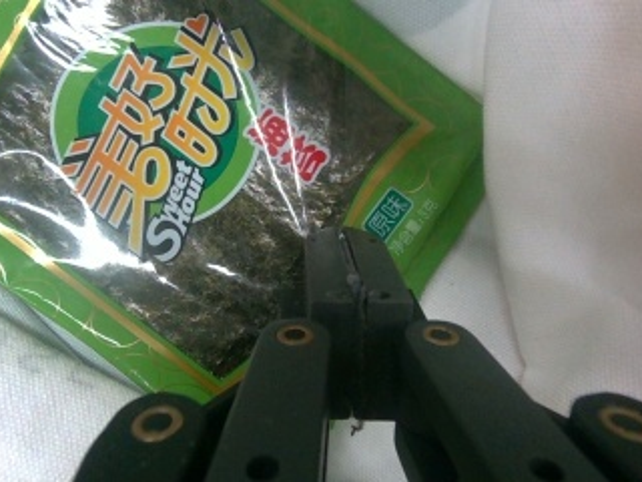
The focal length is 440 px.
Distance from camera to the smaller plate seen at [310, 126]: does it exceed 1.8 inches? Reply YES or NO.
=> This image doesn't seem to have a smaller plate in it.
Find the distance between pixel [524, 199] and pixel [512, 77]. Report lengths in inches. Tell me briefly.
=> In the real scene, pixel [524, 199] and pixel [512, 77] are separated by 1.1 inches, point to point.
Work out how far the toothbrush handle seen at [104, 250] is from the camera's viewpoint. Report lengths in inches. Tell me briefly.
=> I don't see any toothbrush handle in this image.
